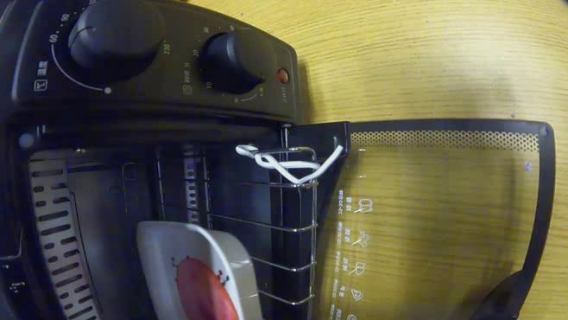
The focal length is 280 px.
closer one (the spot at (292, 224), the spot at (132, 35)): the spot at (132, 35)
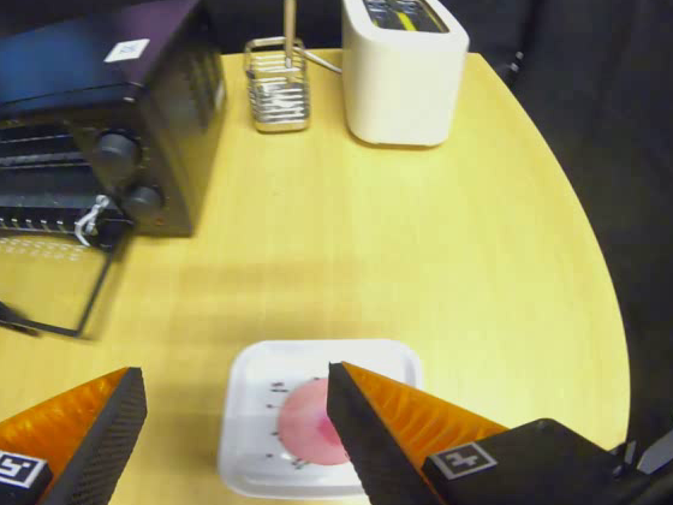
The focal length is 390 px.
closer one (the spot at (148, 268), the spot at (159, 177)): the spot at (159, 177)
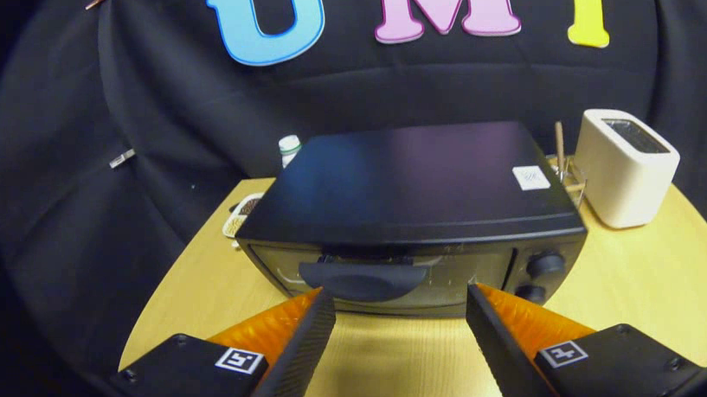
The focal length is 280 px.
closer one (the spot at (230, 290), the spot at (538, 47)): the spot at (230, 290)
